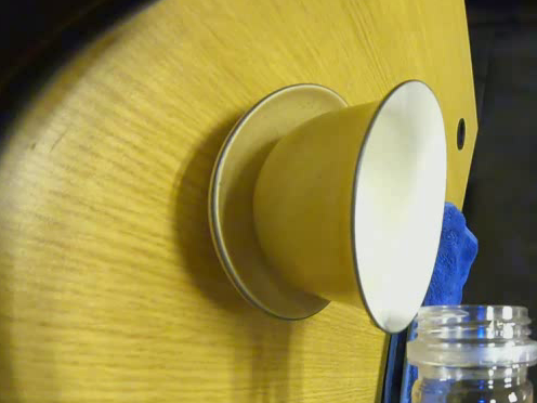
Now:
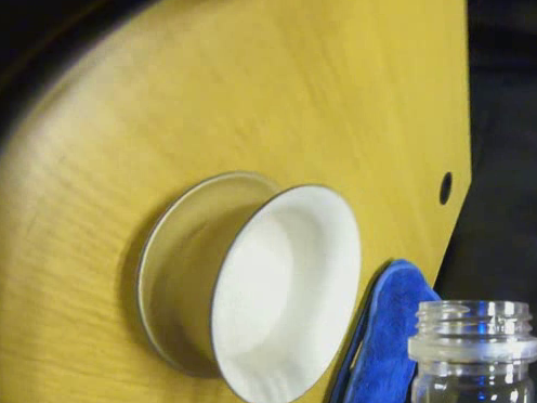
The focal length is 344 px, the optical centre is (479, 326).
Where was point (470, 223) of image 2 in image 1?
[483, 169]
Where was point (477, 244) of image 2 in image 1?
[492, 187]
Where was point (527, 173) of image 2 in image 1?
[531, 115]
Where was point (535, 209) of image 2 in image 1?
out of view
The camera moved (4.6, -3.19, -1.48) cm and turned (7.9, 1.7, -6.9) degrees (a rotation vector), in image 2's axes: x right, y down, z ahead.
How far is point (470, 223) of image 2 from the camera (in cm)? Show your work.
In image 1: (483, 169)
Lens distortion: too large to triangulate
Estimated depth: about 76.7 cm
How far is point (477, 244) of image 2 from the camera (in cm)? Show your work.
In image 1: (492, 187)
Lens distortion: too large to triangulate
Estimated depth: about 74.9 cm
